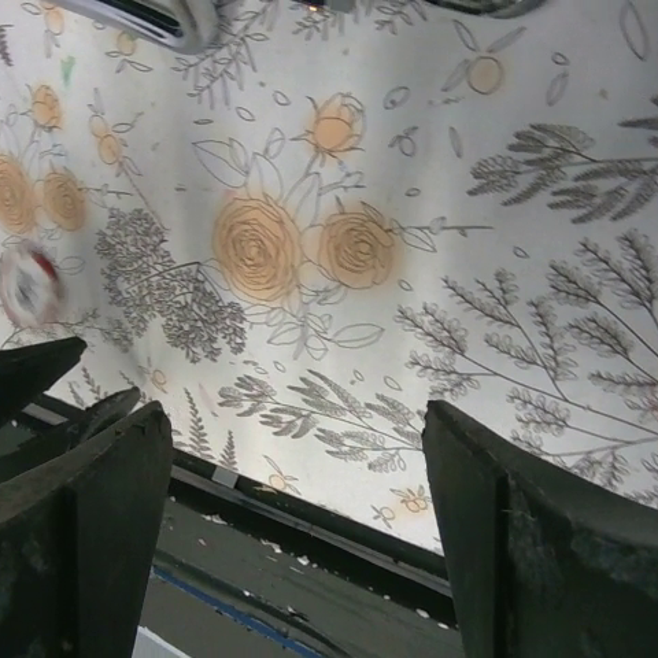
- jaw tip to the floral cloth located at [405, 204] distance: 3 in
